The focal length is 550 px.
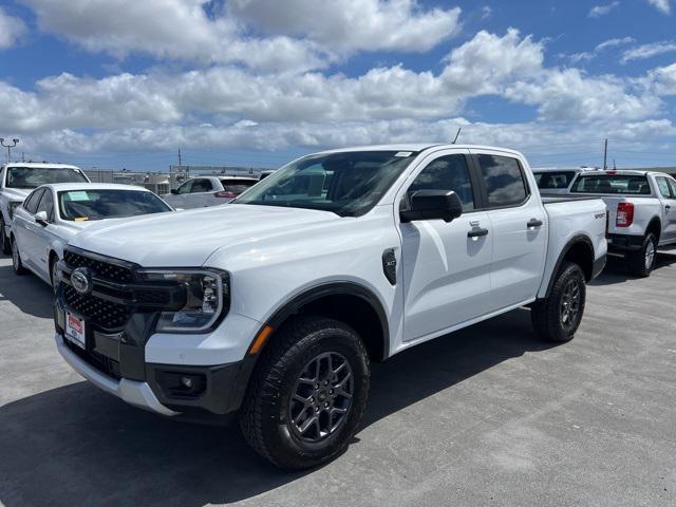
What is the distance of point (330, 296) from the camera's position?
324 centimetres

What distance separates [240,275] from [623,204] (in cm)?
871

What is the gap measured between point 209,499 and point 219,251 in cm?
131

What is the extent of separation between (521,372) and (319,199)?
239 centimetres

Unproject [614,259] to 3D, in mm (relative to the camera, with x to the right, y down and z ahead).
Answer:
(5865, 123, 11695)

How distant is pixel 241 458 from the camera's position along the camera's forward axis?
129 inches

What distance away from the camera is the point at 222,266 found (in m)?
2.70

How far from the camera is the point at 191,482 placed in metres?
3.04

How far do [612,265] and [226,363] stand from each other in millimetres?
10470

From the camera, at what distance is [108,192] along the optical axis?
783cm

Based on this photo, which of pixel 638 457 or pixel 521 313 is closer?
pixel 638 457

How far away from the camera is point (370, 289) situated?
3324 millimetres

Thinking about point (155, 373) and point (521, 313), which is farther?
point (521, 313)

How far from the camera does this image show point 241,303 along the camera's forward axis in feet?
8.89

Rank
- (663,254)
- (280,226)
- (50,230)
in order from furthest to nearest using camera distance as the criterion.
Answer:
1. (663,254)
2. (50,230)
3. (280,226)

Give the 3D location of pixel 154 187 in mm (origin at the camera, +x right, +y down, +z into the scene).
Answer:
(-9285, -3345, 27906)

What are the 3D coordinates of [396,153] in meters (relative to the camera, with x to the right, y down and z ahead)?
(0.44, -0.74, 4.09)

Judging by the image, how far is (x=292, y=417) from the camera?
3.03 meters

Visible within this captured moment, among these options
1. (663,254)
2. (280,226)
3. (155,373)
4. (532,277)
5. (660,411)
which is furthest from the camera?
(663,254)

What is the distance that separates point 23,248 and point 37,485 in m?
6.32

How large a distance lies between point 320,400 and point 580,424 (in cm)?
190

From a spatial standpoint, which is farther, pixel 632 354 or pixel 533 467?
pixel 632 354

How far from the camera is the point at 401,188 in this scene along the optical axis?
3.73m
